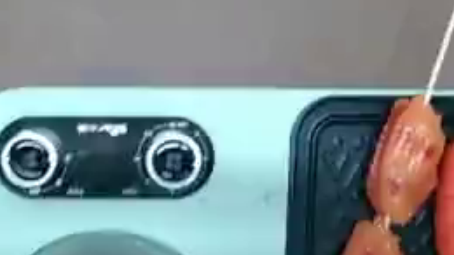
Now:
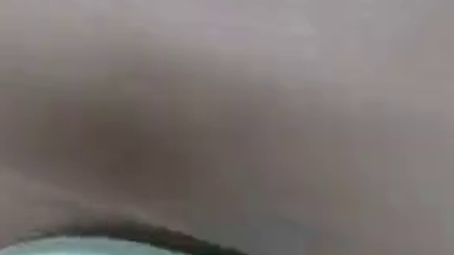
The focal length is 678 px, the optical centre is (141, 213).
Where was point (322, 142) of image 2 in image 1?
[110, 33]
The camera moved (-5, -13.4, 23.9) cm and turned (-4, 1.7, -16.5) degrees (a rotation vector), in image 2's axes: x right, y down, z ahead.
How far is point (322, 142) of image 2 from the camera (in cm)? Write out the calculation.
In image 1: (110, 33)
Lens distortion: small
With the camera's turn undone = (110, 33) rotated by (4, -1.7, 16.5) degrees = (150, -23)
Parallax in x = 150 - 322 = -172 px
Pixels from centre = 150 - 141 = 9 px
Depth = (focal length * move right - pixels from centre * move ahead) / parallax = (678 * (-5) - 9 * 23.9) / (-172) = (-3390 - 215.1) / (-172) = -3605.1 / (-172) = 21.0 cm
